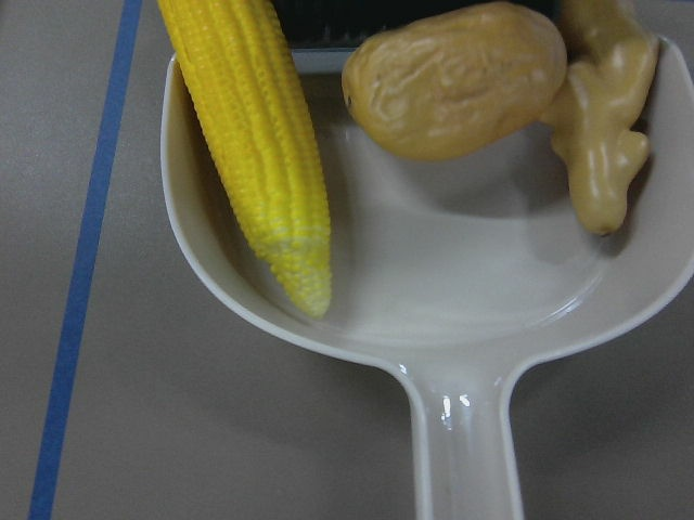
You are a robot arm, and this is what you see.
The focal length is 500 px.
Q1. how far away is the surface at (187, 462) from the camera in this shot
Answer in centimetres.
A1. 22.1

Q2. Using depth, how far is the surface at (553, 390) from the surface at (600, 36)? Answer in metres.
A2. 0.161

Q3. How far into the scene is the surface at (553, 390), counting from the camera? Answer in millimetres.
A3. 223

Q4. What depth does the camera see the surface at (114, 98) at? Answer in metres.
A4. 0.262

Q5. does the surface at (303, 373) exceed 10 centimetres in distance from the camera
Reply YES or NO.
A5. YES

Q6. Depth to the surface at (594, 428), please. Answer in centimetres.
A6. 21.9

